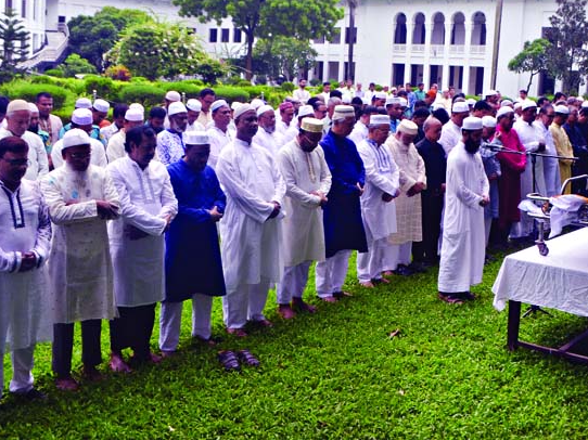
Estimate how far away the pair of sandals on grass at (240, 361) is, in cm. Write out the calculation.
Edge pixels: (218, 361), (258, 359)
Real size ~ 28.3 cm
Size in the image = sqrt((258 - 218)**2 + (361 - 359)**2) = 40 px
Focal length ~ 770 px
Distance from the camera = focal length * real size / size in the image = 770 * 28.3 / 40 = 544.8 cm
